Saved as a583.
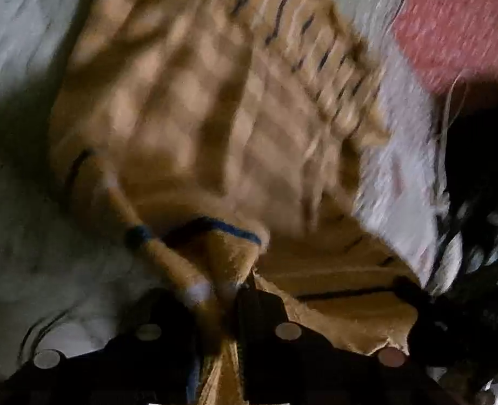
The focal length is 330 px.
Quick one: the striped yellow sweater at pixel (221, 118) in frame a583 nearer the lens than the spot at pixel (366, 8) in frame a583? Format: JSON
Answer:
{"result": true}
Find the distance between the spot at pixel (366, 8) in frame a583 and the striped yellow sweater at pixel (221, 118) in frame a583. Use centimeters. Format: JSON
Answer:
{"result_cm": 50.5}
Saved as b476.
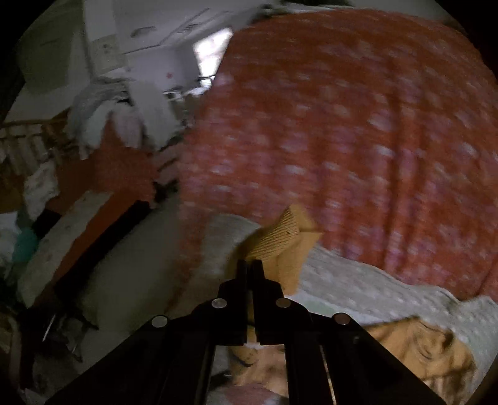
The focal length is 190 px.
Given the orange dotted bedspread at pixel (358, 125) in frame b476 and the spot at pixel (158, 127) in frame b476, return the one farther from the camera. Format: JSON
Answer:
{"result": "spot at pixel (158, 127) in frame b476"}
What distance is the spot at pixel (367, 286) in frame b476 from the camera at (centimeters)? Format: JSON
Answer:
{"result_cm": 29.4}
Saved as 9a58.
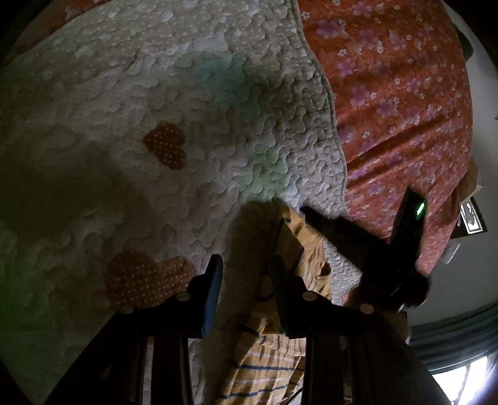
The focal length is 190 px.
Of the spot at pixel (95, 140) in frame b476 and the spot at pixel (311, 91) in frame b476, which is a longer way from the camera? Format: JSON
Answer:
{"result": "spot at pixel (95, 140) in frame b476"}
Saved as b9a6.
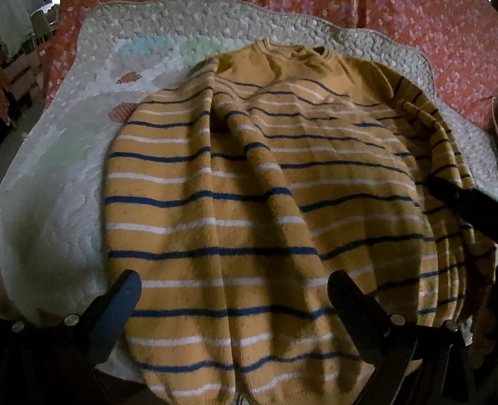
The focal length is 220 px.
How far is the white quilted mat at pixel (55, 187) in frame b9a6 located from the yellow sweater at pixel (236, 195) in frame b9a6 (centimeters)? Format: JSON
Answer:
{"result_cm": 19.2}
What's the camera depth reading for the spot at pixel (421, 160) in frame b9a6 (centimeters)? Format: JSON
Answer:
{"result_cm": 26.1}
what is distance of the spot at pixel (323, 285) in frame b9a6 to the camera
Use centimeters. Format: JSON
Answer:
{"result_cm": 13.5}
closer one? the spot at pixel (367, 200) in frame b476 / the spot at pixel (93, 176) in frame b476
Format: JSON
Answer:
{"result": "spot at pixel (367, 200) in frame b476"}
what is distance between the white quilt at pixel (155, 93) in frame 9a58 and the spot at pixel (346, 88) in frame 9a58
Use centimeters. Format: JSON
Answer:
{"result_cm": 24.4}
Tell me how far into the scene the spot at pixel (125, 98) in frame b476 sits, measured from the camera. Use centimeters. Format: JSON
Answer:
{"result_cm": 105.8}
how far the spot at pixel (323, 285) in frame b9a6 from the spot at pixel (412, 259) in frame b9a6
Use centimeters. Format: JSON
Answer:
{"result_cm": 10.3}
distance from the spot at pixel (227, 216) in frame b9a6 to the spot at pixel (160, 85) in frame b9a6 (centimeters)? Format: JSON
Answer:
{"result_cm": 27.8}
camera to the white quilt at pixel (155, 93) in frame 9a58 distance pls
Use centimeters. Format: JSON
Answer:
{"result_cm": 13.9}
